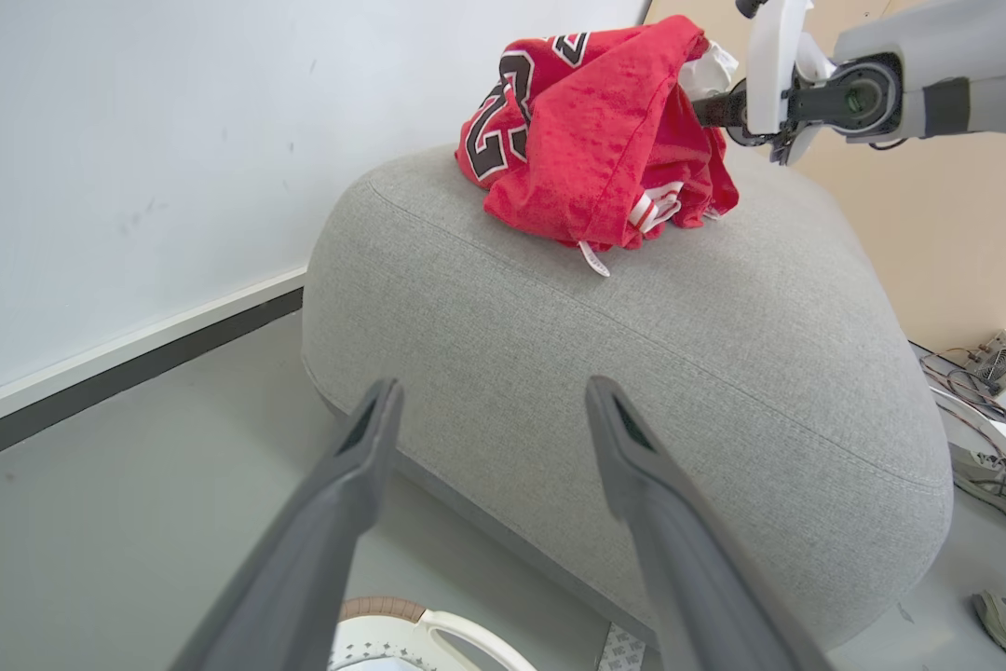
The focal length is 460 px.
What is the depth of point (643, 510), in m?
0.076
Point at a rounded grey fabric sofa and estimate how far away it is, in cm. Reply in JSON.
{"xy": [632, 354], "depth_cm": 32.2}
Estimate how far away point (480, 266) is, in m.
0.351
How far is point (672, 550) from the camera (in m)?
0.067
